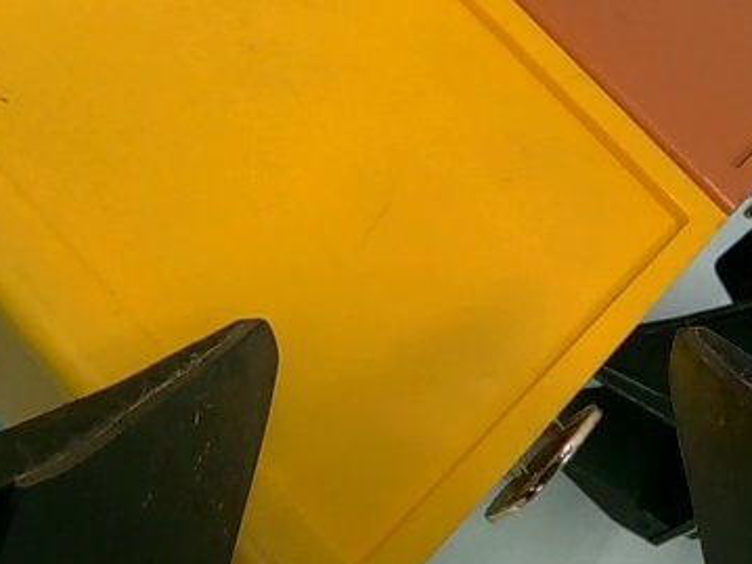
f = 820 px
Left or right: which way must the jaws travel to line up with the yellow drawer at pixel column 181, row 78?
left
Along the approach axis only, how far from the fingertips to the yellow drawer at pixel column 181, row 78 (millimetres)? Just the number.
66
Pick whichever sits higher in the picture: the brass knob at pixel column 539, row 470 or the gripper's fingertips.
the gripper's fingertips
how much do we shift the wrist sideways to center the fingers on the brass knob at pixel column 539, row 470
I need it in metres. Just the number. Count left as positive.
-0.015
